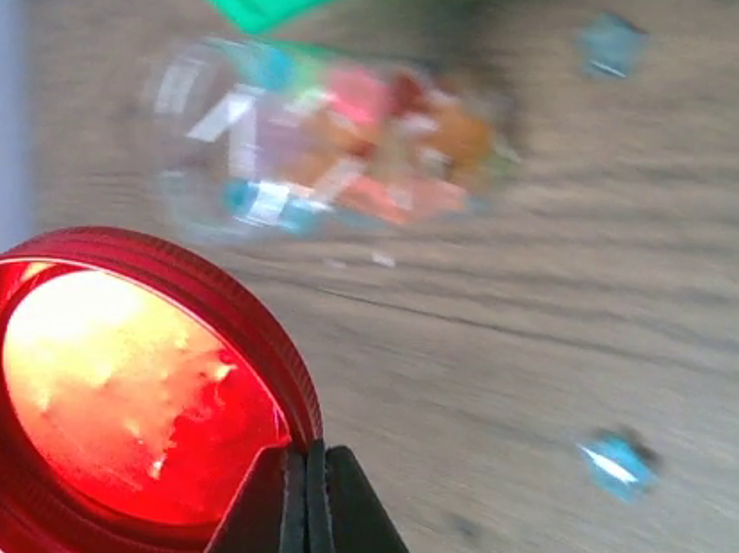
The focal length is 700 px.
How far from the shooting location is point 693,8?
0.217 metres

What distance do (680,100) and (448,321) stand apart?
0.406 ft

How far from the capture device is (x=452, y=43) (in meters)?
0.280

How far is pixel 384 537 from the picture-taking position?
0.223 feet

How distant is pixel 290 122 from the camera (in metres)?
0.216

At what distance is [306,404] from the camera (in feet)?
0.319

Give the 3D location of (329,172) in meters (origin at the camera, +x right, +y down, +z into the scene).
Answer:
(-0.013, -0.033, 0.217)

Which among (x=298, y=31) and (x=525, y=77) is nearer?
(x=525, y=77)

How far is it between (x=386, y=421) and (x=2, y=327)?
0.803 feet

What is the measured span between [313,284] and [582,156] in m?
0.159

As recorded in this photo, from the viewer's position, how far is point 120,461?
11.4 cm

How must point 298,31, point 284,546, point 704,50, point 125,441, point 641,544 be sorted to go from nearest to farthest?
point 284,546
point 125,441
point 704,50
point 641,544
point 298,31

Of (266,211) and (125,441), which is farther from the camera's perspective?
(266,211)

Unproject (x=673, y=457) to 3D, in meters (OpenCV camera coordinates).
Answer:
(0.098, 0.059, 0.241)

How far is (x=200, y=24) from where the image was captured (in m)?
0.405

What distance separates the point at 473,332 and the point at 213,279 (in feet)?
0.688

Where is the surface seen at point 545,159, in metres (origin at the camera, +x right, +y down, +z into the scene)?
(0.063, -0.043, 0.259)

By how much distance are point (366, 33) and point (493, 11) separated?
0.068 m

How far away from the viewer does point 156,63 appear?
0.447 meters

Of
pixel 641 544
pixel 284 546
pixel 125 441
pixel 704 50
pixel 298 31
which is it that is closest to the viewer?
pixel 284 546

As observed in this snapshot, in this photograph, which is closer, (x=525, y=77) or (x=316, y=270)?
(x=525, y=77)

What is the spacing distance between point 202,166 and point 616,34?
0.144 metres

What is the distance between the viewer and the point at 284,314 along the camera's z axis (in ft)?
1.246
